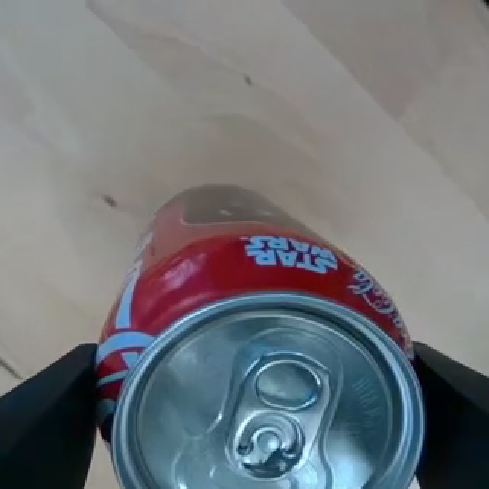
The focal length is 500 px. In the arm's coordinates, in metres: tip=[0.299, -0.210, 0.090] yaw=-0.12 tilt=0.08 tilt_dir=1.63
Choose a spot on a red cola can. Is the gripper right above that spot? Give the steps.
Red cola can: pixel (262, 404)
Spot straight below the gripper: (232, 365)
Offset right in the picture ≈ 0.004 m
Offset up in the picture ≈ 0.003 m
Picture right, in the arm's axes = (cos(yaw), sin(yaw)) = (cos(-0.12), sin(-0.12)) = (0.993, -0.120)
Picture up, in the arm's axes = (-sin(yaw), cos(yaw)) = (0.120, 0.993)
Move = offset right × picture right + offset up × picture up = 0.004 × (0.993, -0.120) + 0.003 × (0.120, 0.993) = (0.004, 0.002) m
Goal = tip + move = (0.299, -0.210) + (0.004, 0.002) = (0.303, -0.208) m
Distance to move = √(0.004² + 0.002²) = 0.004 m
Lined up (within 0.02 m)? 0.004 < 0.02, so yes
